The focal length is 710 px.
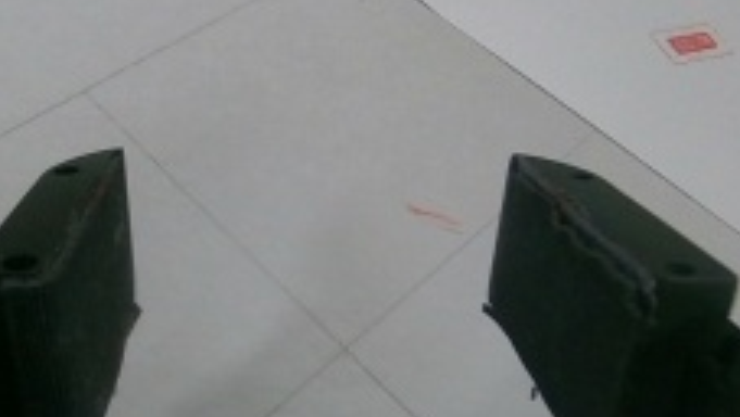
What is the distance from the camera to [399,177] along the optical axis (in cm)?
17.6

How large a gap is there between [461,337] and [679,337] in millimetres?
73

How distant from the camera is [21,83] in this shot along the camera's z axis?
0.170 metres

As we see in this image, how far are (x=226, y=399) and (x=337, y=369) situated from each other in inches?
0.92

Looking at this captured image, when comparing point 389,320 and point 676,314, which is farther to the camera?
point 389,320

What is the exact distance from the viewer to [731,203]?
0.192 meters

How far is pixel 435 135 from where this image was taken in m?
0.187

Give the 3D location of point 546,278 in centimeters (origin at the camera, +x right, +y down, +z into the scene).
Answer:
(2.4, 1.0, 10.2)

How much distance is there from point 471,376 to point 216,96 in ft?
0.304

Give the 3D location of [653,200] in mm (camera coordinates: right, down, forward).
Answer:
(69, -1, 187)

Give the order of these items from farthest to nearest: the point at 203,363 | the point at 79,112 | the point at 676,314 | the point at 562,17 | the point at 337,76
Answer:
the point at 562,17
the point at 337,76
the point at 79,112
the point at 203,363
the point at 676,314

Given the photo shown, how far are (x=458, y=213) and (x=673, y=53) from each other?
3.72 inches

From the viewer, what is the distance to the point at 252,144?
0.173 meters

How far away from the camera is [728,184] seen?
0.643 feet

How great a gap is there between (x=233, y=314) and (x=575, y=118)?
0.356 ft

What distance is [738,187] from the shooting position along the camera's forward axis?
0.196 m

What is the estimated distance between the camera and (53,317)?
0.074 m

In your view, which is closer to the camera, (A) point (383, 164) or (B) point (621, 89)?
(A) point (383, 164)

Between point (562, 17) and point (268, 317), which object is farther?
point (562, 17)

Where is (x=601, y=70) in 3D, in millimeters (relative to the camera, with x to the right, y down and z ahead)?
(63, -38, 213)

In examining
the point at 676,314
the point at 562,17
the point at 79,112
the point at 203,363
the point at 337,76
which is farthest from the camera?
the point at 562,17

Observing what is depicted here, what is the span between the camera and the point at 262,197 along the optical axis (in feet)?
0.540

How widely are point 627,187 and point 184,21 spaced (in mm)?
124
